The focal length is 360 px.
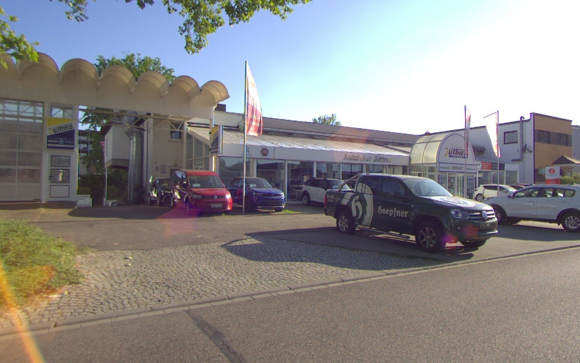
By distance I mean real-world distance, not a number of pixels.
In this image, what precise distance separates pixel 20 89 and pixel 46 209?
5.70 meters

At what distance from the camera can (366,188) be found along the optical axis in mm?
10620

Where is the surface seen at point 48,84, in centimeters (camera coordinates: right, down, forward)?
(-1068, -412, 1578)

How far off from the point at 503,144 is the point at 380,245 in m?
38.7

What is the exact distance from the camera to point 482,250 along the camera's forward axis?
8.81 metres

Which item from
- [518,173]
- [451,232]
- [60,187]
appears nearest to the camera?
[451,232]

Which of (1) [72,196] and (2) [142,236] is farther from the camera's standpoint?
(1) [72,196]

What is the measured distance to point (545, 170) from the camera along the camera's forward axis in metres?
33.1

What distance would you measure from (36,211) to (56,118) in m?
4.79

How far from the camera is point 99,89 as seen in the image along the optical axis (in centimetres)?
1682

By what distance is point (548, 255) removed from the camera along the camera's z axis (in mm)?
8230

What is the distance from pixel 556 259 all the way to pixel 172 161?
74.1 ft

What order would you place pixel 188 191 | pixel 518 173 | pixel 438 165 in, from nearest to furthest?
1. pixel 188 191
2. pixel 438 165
3. pixel 518 173

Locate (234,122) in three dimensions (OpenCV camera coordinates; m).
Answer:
(-4.28, -4.33, 27.84)

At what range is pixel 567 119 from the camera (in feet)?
140

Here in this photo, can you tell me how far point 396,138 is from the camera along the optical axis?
35.4 metres

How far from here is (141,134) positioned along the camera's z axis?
28006 mm

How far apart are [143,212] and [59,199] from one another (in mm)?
4729

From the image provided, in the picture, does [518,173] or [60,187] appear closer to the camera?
[60,187]

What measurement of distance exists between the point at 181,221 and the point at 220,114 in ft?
54.5

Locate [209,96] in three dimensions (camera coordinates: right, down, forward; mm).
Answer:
(-4382, -4396, 19586)

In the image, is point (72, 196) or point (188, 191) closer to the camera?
point (188, 191)

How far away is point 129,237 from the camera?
29.2ft
